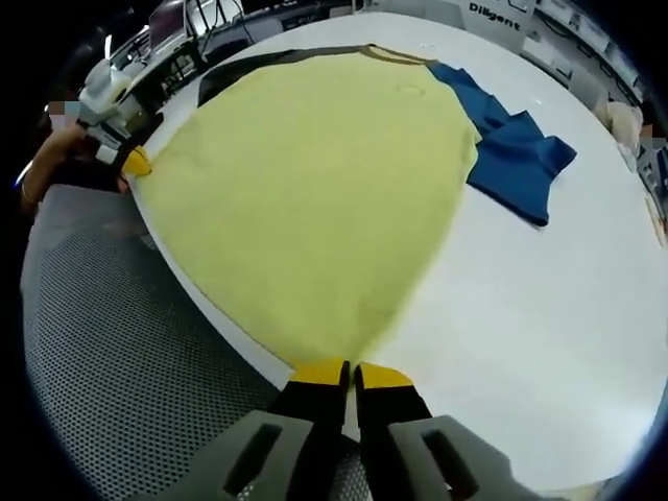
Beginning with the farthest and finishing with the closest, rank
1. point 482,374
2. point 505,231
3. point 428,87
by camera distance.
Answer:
point 428,87 > point 505,231 > point 482,374

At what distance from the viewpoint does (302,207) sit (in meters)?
0.154

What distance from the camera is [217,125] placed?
0.655ft

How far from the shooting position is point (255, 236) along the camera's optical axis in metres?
0.150

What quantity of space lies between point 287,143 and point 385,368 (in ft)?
0.634

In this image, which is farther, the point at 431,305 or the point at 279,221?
the point at 279,221

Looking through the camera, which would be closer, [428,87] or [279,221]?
[279,221]

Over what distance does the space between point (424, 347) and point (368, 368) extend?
45 millimetres

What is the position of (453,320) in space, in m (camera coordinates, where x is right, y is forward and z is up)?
(0.068, 0.125, -0.038)

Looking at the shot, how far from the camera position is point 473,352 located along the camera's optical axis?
0.385 ft

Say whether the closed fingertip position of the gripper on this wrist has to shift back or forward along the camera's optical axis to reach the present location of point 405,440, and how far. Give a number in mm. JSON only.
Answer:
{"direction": "back", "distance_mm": 83}

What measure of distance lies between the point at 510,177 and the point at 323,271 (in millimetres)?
190

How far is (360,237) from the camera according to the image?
0.144 metres

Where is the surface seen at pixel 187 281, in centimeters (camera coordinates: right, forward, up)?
(-13.1, 14.7, -1.6)

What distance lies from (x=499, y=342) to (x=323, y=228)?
0.483 feet

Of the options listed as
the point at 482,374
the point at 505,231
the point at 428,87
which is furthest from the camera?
the point at 428,87

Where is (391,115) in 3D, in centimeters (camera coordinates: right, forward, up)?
(4.5, 18.1, 14.6)

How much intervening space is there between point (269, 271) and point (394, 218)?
0.091 meters

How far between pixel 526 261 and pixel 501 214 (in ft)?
0.143

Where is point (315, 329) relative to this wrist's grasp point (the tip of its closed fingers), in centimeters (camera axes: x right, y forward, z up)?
(-3.0, 0.1, 1.4)

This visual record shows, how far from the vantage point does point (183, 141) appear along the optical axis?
200 mm

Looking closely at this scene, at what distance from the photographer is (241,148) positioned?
18.1 centimetres

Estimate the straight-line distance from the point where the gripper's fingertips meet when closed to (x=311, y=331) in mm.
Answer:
35

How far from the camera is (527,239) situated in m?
0.137

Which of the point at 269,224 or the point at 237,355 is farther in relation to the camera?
the point at 269,224

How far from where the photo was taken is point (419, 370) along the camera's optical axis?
0.387 feet

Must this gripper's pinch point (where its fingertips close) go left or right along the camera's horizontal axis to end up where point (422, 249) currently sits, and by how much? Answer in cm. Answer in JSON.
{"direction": "right", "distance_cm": 3.8}
